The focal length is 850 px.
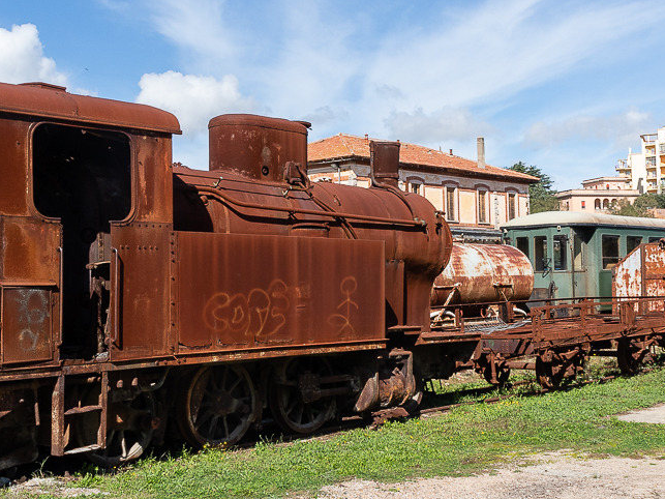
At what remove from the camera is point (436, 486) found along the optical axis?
7331 millimetres

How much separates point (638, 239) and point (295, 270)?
16.9m

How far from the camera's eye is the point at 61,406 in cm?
705

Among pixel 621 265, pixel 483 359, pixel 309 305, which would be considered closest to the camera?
pixel 309 305

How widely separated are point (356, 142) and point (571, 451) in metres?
33.7

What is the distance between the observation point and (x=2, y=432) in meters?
7.25

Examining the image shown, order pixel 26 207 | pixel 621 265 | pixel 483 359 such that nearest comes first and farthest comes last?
1. pixel 26 207
2. pixel 483 359
3. pixel 621 265

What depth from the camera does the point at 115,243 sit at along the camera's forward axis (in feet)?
24.3

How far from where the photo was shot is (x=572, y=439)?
9359 millimetres

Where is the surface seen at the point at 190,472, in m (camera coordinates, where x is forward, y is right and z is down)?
(7.60, -1.24, 1.97)

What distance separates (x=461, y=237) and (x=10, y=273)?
57.6 ft

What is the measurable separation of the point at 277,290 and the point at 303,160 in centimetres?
213

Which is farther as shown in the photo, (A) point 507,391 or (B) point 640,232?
(B) point 640,232

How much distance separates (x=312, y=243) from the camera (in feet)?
29.9

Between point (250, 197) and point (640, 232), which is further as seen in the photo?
point (640, 232)

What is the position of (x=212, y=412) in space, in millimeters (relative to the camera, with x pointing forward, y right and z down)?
(8616, -1195, 1631)

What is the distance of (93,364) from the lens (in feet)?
23.7

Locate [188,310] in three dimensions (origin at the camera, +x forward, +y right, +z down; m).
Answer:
(7.83, -1.30, 0.55)

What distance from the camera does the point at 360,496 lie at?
6.97m

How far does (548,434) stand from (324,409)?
2.59 metres

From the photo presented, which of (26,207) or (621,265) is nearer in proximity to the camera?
(26,207)

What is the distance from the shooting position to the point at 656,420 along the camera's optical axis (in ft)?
34.2

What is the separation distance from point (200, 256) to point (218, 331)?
0.75 m
